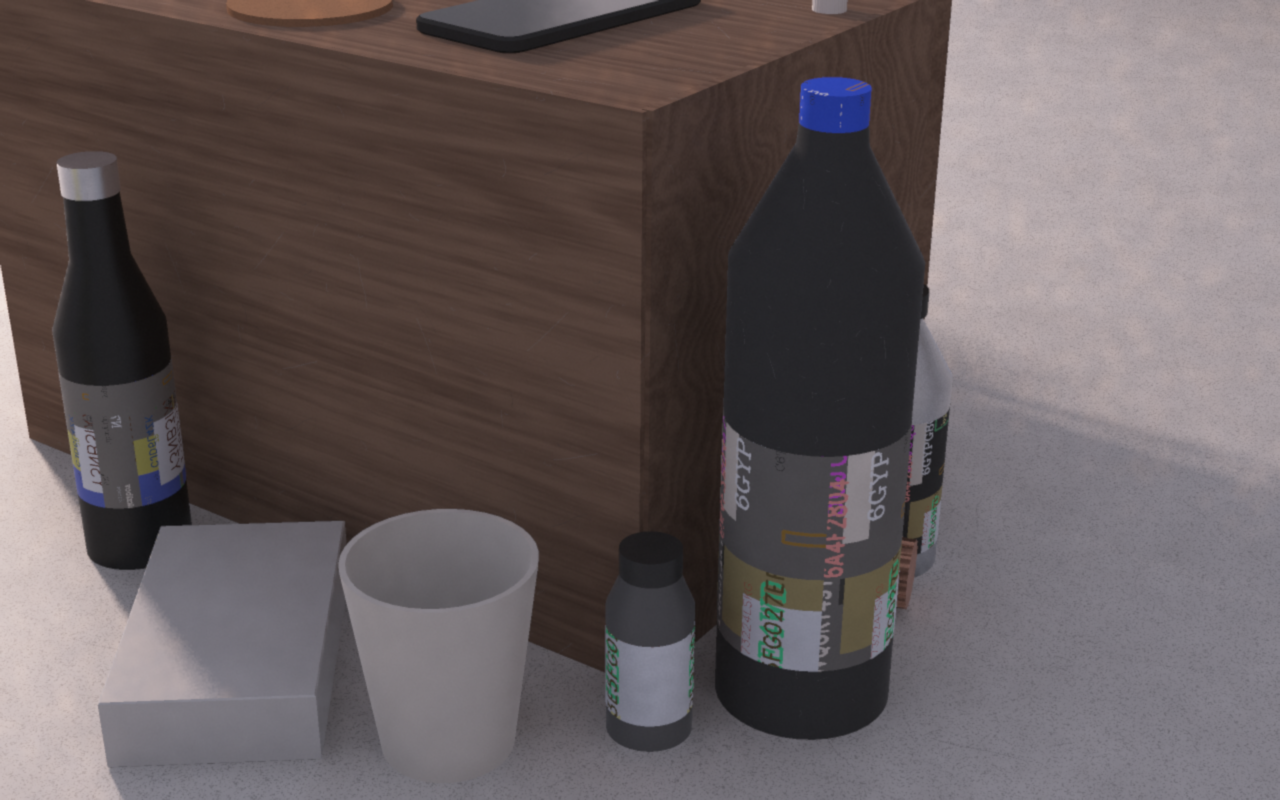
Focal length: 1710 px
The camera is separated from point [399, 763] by 80 cm.
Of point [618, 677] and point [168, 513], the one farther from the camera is point [168, 513].
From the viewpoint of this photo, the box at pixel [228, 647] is 83 cm away.
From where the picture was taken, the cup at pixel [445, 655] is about 75 cm away.
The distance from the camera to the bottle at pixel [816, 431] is 76 cm.
